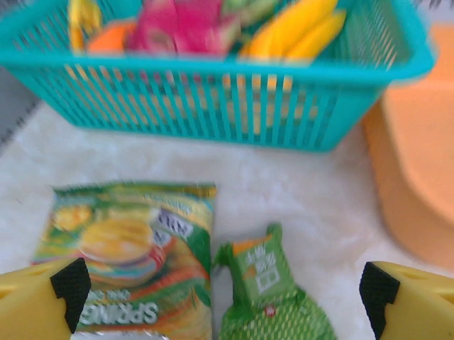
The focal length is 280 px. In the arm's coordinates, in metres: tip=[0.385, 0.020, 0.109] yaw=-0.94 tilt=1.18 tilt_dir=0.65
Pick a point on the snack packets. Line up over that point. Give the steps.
Snack packets: at (135, 255)
Going straight down, the gripper lands at: (229, 333)
Error right in the image ≈ -0.061 m
Error up in the image ≈ 0.043 m
Image right, in the arm's axes = (cos(yaw), sin(yaw)) = (cos(-0.94), sin(-0.94)) = (0.590, -0.808)
Image up, in the arm's axes = (-sin(yaw), cos(yaw)) = (0.808, 0.590)
Move = error right * image right + error up * image up = -0.061 * (0.590, -0.808) + 0.043 * (0.808, 0.590) = (-0.001, 0.075) m
New position = tip + move = (0.385, 0.020) + (-0.001, 0.075) = (0.384, 0.095) m
Length of the move = sqrt((-0.001)^2 + 0.075^2) = 0.075 m
Lined up to begin with (within 0.02 m)? 0.075 >= 0.02, so no
